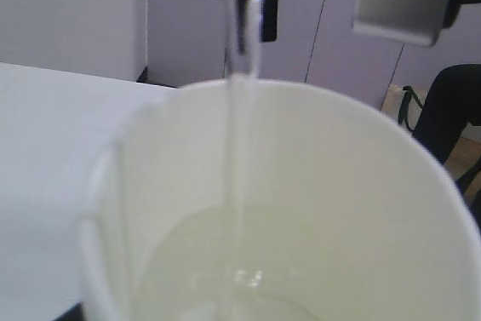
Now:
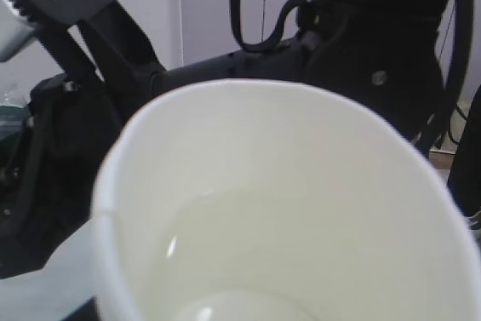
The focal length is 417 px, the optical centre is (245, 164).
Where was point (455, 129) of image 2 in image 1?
[412, 117]
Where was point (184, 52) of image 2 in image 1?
[148, 18]
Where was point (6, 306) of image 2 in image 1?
out of view
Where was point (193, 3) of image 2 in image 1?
out of view
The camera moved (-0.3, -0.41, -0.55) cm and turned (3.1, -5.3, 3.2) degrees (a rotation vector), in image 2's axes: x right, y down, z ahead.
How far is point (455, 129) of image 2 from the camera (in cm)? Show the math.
Same point in image 1: (412, 117)
Lens distortion: small
Without the rotation = (412, 117) rotated by (-3.1, 5.3, -3.2) degrees = (455, 128)
Disparity in y = 128 - 129 = -1 px, too small to triangulate
Depth by eye: about 196.0 cm
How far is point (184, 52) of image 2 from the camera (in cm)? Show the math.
Same point in image 1: (148, 18)
Lens distortion: small
Without the rotation = (148, 18) rotated by (-3.1, 5.3, -3.2) degrees = (182, 50)
Disparity in x = 182 - 184 = -2 px, too small to triangulate
Depth by eye: about 181.4 cm
